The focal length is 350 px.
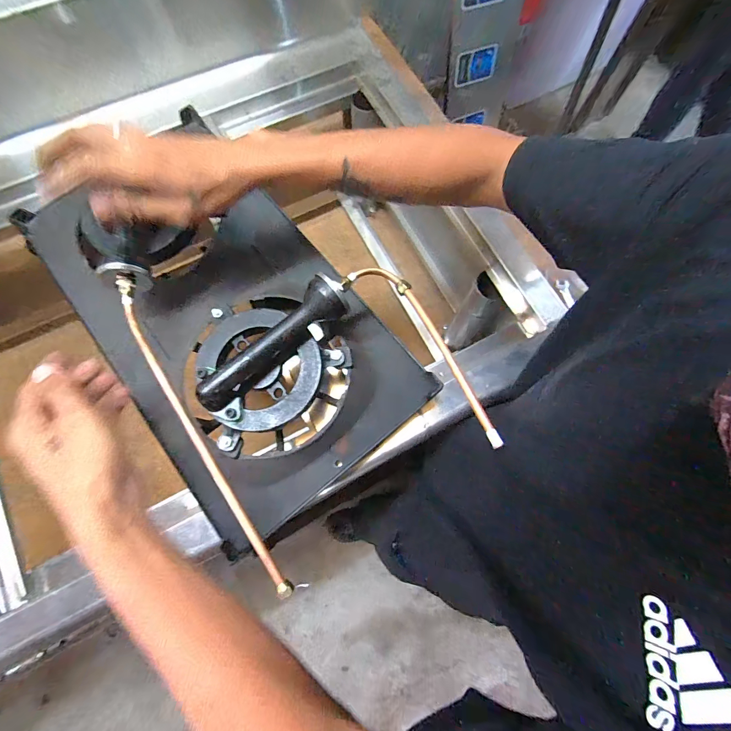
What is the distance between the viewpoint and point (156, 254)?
41.1cm

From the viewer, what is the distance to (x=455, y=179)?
0.34 m

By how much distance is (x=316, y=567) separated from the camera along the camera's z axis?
4.324 feet

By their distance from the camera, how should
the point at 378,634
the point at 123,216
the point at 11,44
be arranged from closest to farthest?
the point at 123,216 → the point at 11,44 → the point at 378,634

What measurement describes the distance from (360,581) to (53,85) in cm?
152.0

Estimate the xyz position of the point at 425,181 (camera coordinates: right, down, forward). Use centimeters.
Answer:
(5.8, -17.9, 34.2)

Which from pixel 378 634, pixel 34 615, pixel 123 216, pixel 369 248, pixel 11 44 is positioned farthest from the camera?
pixel 378 634

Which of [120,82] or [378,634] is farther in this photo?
[378,634]

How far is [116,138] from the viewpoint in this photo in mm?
295

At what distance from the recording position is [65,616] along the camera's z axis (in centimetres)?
36.5

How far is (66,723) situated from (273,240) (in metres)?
1.74

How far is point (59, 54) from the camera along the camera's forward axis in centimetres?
48.5

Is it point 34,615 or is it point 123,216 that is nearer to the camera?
point 123,216

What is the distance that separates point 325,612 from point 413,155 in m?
1.43

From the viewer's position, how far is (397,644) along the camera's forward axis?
1215mm

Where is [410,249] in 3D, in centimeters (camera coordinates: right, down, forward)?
(10.0, -25.8, 78.4)

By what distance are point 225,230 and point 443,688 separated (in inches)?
57.61

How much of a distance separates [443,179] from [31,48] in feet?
1.94

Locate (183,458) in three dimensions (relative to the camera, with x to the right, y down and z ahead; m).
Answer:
(-0.207, 0.105, 0.400)

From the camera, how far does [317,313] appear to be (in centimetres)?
35.4

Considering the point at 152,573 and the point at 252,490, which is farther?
the point at 252,490

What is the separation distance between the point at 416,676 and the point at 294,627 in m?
0.43

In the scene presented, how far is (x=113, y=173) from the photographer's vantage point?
29.0 centimetres
